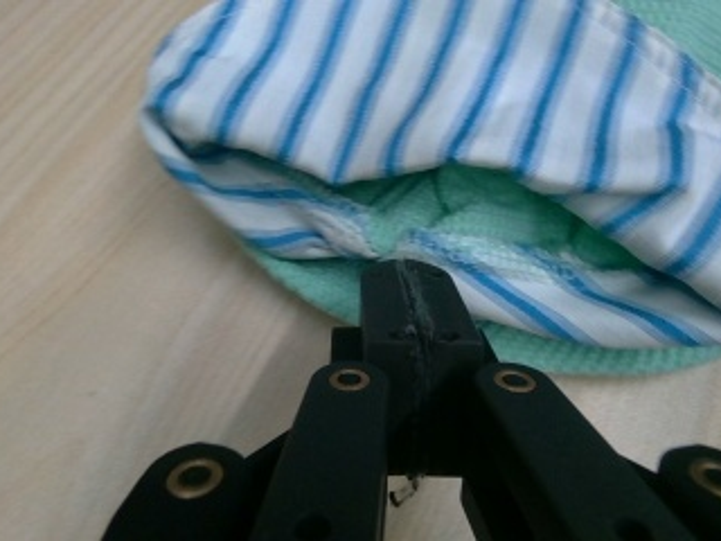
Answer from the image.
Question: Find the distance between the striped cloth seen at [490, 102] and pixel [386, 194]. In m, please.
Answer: approximately 0.034 meters

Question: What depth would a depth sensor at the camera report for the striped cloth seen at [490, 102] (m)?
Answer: approximately 0.110 meters

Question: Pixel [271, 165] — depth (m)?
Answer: approximately 0.109 meters

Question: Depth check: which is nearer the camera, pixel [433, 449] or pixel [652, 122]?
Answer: pixel [433, 449]

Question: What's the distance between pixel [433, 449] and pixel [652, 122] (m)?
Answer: approximately 0.084 meters

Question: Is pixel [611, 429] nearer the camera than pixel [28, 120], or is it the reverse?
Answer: pixel [611, 429]

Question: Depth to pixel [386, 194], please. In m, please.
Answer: approximately 0.101 meters

